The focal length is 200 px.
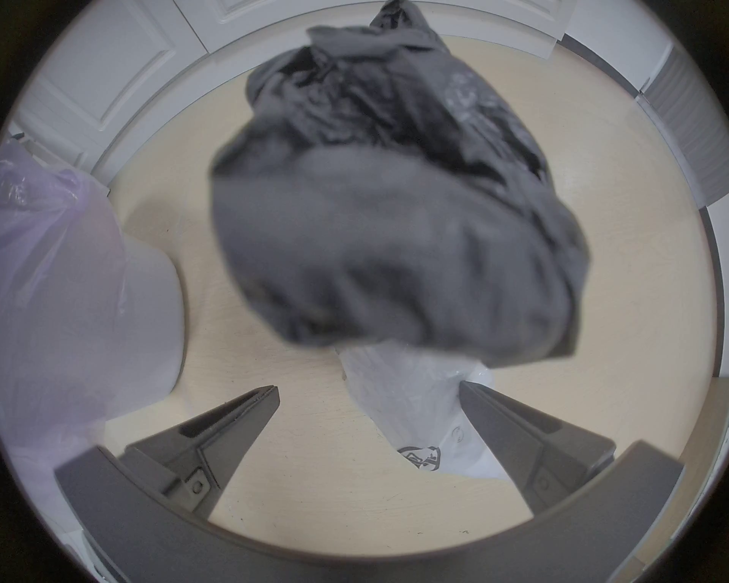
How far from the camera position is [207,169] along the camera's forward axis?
0.596ft

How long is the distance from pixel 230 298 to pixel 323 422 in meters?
0.127

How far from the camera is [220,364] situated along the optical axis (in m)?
0.143

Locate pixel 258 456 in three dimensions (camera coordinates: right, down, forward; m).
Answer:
(-0.094, 0.145, 0.127)

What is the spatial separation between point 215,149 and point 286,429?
336mm

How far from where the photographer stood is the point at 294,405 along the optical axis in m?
0.132

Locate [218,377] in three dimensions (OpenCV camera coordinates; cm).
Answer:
(-13.2, 7.7, 14.2)

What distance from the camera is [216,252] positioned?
6.27 inches

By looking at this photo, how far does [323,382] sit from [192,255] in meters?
0.187

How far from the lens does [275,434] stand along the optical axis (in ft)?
0.425

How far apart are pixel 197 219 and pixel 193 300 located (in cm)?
9.1

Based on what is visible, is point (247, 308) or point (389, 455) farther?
point (247, 308)

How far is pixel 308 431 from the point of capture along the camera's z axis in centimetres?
12.7

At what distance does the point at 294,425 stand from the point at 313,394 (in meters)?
0.033

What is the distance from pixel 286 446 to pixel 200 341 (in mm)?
123

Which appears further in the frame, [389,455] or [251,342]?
[251,342]

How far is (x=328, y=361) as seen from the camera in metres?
0.133

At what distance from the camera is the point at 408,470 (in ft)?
0.377

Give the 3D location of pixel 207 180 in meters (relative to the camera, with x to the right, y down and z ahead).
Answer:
(-0.191, -0.135, 0.178)

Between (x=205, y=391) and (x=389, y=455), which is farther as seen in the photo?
(x=205, y=391)

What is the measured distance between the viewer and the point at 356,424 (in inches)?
4.91
